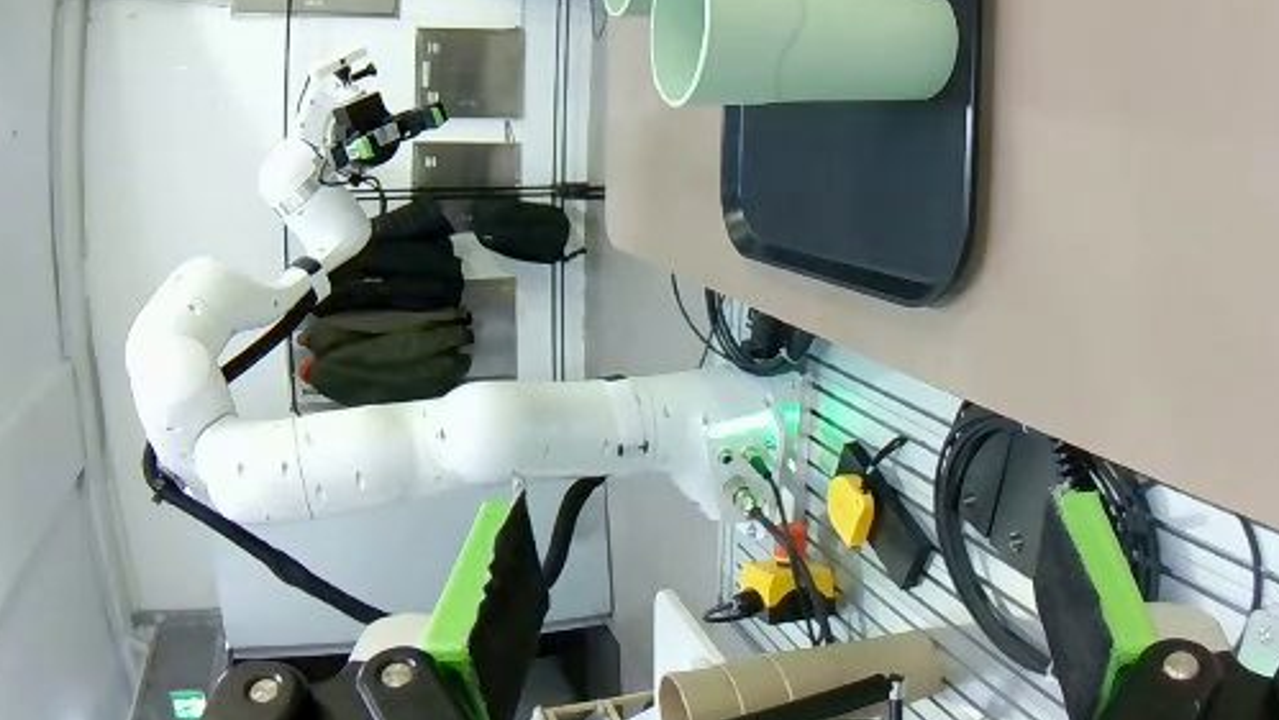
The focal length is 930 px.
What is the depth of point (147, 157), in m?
3.656
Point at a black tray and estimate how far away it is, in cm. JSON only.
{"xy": [849, 193], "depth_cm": 63.3}
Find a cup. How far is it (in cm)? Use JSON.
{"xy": [752, 29], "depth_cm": 44.8}
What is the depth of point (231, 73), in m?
3.764
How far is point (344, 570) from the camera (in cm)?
399.2
